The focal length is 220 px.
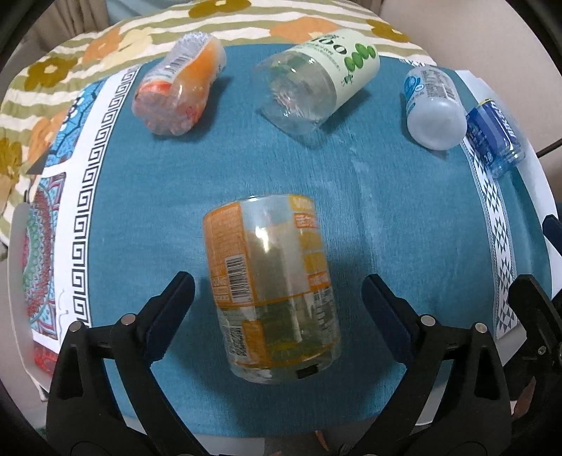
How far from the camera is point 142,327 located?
61 mm

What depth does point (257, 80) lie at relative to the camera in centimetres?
13.8

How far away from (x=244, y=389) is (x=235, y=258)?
106mm

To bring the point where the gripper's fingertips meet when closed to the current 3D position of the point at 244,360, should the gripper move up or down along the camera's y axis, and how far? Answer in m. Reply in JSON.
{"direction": "down", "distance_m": 0.026}

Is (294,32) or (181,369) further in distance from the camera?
(294,32)

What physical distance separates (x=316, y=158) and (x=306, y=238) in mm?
92

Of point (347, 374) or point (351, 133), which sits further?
point (351, 133)

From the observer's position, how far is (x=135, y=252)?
0.134 metres

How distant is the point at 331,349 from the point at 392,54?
798mm

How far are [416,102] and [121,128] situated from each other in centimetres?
28.2

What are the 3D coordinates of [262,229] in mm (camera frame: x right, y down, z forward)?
(-6, 5, 83)

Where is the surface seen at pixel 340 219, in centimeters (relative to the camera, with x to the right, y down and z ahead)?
(4.3, 0.3, 14.9)

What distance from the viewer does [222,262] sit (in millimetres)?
85

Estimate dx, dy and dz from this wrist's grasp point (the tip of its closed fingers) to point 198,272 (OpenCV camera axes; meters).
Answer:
(-0.054, 0.003, 0.003)

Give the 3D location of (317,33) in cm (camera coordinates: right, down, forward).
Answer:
(12.2, -58.7, 50.7)

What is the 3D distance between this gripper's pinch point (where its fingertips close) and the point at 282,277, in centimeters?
5.2

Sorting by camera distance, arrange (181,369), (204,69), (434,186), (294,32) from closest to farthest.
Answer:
(181,369), (204,69), (434,186), (294,32)

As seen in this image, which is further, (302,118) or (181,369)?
(302,118)

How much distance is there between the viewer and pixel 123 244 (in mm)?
135

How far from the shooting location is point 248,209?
8.5cm

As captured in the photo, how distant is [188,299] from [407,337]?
0.101 meters

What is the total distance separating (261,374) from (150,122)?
0.183 m

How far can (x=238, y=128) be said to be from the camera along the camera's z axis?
16.7cm

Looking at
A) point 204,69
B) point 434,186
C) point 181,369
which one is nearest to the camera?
point 181,369

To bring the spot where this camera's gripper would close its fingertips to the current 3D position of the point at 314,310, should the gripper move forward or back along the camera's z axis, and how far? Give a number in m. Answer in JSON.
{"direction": "back", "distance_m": 0.049}

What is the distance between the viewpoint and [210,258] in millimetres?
92

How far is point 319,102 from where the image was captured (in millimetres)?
139
